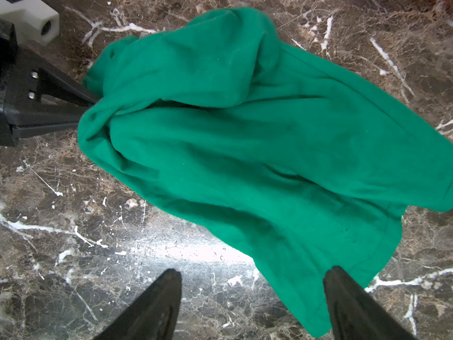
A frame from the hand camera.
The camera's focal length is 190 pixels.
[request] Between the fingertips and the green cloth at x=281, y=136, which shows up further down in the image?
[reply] the fingertips
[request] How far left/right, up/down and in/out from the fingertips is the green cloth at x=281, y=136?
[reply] right by 3.1cm, up by 2.0cm, forward by 15.4cm
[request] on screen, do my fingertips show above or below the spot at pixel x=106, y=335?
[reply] above
